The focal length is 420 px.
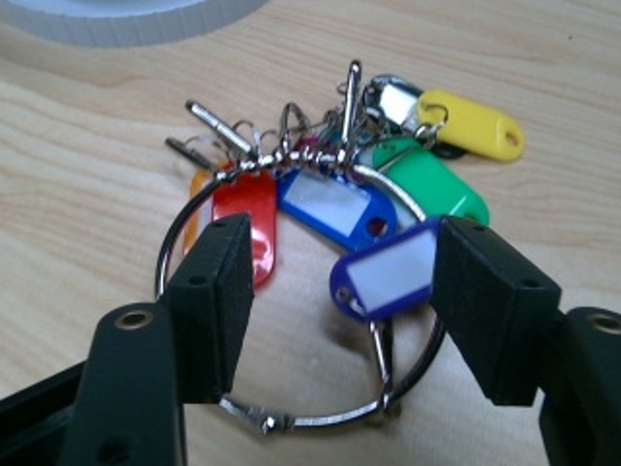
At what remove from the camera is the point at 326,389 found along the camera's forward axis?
0.121 m

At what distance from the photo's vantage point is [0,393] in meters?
0.119

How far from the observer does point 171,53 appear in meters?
0.193

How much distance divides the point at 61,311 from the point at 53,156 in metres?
0.066

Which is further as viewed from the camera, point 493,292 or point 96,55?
point 96,55

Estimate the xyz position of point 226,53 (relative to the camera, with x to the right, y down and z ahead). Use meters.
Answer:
(-0.039, -0.083, 0.194)

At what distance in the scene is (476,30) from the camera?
0.208 metres

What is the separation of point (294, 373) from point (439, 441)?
4.4cm

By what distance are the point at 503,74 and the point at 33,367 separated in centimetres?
21.5

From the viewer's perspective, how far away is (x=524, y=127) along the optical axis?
176 millimetres

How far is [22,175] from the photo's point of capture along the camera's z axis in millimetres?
157

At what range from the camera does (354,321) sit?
13.1 cm

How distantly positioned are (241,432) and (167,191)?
0.286 ft

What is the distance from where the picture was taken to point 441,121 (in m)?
0.157

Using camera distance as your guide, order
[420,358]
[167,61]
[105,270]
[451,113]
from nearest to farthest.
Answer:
[420,358]
[105,270]
[451,113]
[167,61]

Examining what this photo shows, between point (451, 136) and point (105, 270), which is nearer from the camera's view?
point (105, 270)

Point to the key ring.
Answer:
(301, 292)

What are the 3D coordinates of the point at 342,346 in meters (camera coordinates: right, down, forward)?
(0.010, 0.034, 0.128)
